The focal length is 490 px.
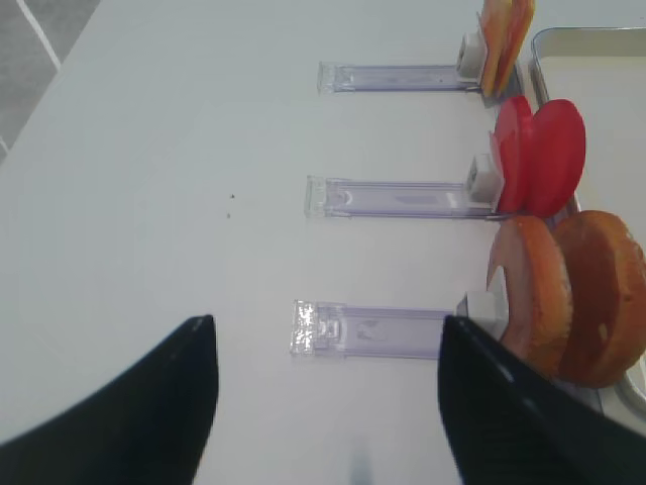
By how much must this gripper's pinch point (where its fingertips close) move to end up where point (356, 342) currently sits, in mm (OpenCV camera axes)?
(21, 54, 210)

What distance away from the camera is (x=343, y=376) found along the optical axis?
31.8 centimetres

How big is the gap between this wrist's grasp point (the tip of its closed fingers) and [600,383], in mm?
205

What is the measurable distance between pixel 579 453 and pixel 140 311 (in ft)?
1.096

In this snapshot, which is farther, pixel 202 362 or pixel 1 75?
pixel 1 75

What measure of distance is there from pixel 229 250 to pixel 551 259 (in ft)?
0.749

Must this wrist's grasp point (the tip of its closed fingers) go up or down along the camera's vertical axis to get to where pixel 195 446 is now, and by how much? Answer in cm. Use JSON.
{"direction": "down", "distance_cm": 1.9}

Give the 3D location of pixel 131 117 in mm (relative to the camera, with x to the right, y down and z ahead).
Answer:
(-184, -98, 477)

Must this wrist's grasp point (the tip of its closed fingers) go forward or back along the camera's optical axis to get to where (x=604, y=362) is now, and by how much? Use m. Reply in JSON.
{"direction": "forward", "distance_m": 0.126}

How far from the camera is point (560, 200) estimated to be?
1.085 ft

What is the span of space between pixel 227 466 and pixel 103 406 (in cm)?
24.4

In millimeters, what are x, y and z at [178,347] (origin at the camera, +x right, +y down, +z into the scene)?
(-29, 25, 98)

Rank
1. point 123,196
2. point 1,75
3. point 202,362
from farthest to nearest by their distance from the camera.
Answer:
point 1,75 → point 123,196 → point 202,362

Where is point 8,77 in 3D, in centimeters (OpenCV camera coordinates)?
(-34.3, -15.5, 54.2)

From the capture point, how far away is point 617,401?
301 millimetres

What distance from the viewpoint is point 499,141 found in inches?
14.30

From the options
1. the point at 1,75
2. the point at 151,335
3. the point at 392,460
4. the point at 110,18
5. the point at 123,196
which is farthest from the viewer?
the point at 110,18

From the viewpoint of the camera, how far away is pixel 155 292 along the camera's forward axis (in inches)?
14.26

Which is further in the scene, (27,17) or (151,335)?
(27,17)

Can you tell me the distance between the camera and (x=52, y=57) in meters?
0.557

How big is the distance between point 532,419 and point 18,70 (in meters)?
0.629

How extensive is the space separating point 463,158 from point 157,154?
26.9cm

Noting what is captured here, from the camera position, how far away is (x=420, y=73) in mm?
492

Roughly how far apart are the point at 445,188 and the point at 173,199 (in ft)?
0.739

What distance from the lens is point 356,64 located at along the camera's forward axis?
0.506 metres

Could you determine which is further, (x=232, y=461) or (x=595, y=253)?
(x=232, y=461)

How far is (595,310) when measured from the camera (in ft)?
0.847
